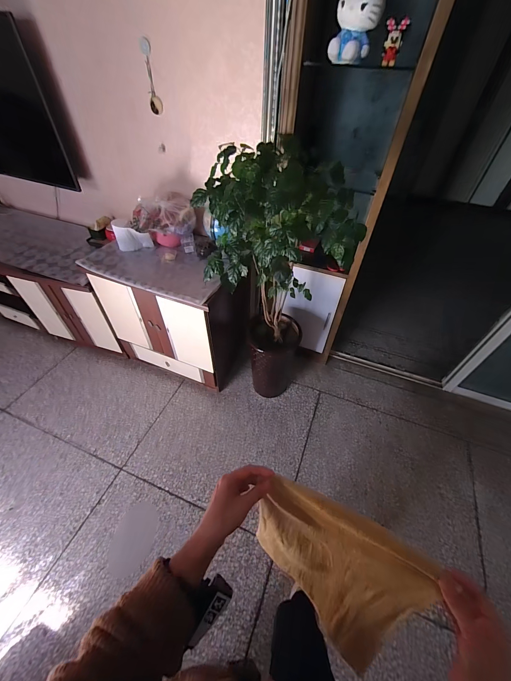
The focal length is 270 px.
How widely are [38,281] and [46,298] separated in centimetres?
10.4

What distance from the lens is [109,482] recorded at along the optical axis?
1256 mm

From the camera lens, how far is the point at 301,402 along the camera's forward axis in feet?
5.305

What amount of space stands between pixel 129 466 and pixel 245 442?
566 millimetres

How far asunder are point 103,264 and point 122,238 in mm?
159

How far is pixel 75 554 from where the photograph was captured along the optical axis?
1.065 meters

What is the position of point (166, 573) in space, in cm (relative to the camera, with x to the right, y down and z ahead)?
(-10.5, 27.2, 32.2)

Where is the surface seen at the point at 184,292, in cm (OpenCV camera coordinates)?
(-30.1, -20.1, 115.6)

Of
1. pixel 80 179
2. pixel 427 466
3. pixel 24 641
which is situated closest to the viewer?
pixel 24 641

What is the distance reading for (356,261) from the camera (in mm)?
1219

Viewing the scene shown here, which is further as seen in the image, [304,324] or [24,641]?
[304,324]

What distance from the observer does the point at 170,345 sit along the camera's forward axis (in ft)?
4.813

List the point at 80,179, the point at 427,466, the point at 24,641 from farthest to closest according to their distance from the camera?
the point at 80,179 > the point at 427,466 > the point at 24,641

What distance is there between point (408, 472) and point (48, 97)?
95.20 inches

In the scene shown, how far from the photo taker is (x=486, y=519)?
123.2cm

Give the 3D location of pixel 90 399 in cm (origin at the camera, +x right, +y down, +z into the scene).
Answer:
(-92.1, 32.9, 153.1)

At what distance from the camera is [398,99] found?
41.57 inches

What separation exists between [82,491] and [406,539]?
143.4cm

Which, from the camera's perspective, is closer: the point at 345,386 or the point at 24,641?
the point at 24,641

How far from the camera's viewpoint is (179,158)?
1249 mm

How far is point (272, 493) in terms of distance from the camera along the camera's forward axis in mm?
443

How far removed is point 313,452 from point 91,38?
6.747 feet

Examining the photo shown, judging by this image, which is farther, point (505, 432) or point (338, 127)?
point (505, 432)
